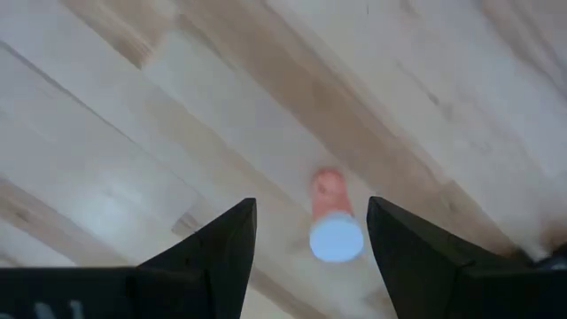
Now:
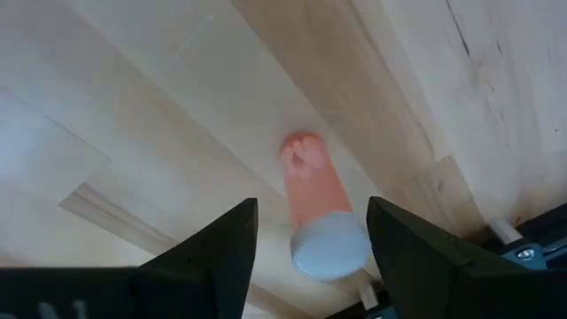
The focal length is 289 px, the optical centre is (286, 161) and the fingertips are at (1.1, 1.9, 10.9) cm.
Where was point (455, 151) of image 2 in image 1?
[456, 176]
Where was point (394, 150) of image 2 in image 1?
[400, 178]
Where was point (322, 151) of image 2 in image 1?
[340, 181]
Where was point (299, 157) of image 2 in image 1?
[322, 186]
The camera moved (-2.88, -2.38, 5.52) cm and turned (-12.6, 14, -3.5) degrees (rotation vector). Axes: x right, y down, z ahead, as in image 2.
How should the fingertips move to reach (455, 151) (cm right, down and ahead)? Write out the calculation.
Match in image 1: (456, 176)
Lens distortion: small
Without the rotation = (456, 176) rotated by (12.6, -14, 3.5) degrees = (373, 121)
Shift in x = 373 - 455 = -82 px
Pixels from centre = 373 - 286 = 87 px
Depth = (focal length × move right - pixels from centre × move ahead) / shift = (289 × (-2.88) - 87 × 5.52) / (-82) = (-832.32 - 480.24) / (-82) = -1312.56 / (-82) = 16.0 cm
Right of the camera ≈ 9.5 cm
Down from the camera ≈ -0.6 cm
From the fingertips = (right, down, depth) - fingertips = (9.5, -0.6, 16.0) - (1.1, 1.9, 10.9) = (8.4, -2.5, 5.1) cm
Is that point where the fingertips would close? no
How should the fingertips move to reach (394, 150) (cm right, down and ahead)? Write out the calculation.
Match in image 1: (400, 178)
Lens distortion: small
Without the rotation = (400, 178) rotated by (12.6, -14, 3.5) degrees = (325, 119)
Shift in x = 325 - 394 = -69 px
Pixels from centre = 325 - 286 = 39 px
Depth = (focal length × move right - pixels from centre × move ahead) / shift = (289 × (-2.88) - 39 × 5.52) / (-69) = (-832.32 - 215.28) / (-69) = -1047.6 / (-69) = 15.2 cm
Right of the camera = (x - centre x) × depth / focal length = (394 - 286) × 15.2 / 289 = 5.7 cm
Down from the camera = (y - centre y) × depth / focal length = (150 - 161) × 15.2 / 289 = -0.6 cm
From the fingertips = (right, down, depth) - fingertips = (5.7, -0.6, 15.2) - (1.1, 1.9, 10.9) = (4.6, -2.5, 4.3) cm
Is that point where the fingertips would close? no
